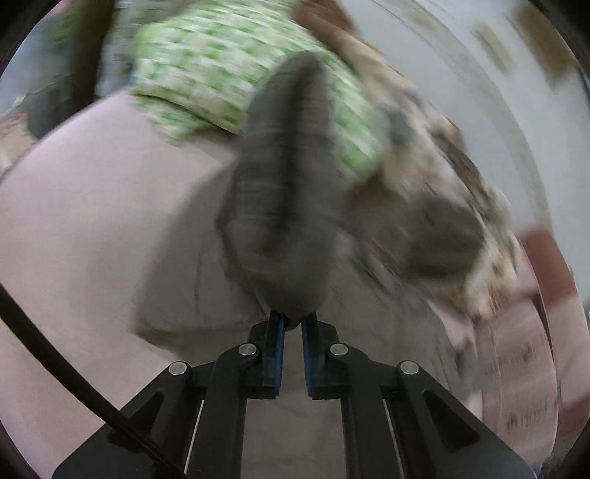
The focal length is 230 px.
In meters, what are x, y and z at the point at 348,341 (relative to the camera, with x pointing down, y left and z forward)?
(0.136, -0.078, 0.298)

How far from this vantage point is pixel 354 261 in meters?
0.412

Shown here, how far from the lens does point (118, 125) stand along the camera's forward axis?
0.919 ft

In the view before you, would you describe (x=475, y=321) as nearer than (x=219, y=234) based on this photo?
No

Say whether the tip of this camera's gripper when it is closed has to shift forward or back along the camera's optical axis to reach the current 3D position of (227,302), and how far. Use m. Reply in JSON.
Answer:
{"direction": "forward", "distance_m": 0.136}

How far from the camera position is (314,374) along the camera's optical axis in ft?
0.229

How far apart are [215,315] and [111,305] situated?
0.420ft

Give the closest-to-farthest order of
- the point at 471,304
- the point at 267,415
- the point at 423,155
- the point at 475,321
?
the point at 267,415, the point at 423,155, the point at 471,304, the point at 475,321

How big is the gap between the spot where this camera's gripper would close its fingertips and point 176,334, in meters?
0.164

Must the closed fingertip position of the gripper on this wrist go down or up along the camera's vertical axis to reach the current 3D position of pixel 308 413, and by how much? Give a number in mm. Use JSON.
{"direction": "down", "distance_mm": 156}

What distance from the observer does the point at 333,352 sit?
7.6 cm

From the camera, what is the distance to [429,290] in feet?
1.408

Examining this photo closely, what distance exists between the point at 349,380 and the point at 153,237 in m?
0.279

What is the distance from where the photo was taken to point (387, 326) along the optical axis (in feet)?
1.199

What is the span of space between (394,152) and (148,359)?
18.60 inches

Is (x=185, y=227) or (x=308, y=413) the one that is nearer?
(x=308, y=413)

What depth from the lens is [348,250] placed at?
42.7 centimetres

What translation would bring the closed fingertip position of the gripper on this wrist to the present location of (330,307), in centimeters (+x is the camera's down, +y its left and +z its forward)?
(5.4, -5.3, 18.5)

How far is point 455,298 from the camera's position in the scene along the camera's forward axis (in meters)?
0.553

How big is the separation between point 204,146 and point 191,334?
32.3cm

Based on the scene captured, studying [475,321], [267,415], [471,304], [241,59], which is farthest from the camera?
[475,321]

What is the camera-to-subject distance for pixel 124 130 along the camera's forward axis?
11.20 inches

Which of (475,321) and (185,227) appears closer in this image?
(185,227)

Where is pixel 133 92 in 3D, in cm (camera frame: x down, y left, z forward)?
(-30.9, 32.2, 29.0)

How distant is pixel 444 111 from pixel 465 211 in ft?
1.297

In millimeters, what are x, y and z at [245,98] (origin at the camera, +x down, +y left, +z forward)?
(-226, 74, 289)

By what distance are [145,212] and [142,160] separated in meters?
0.102
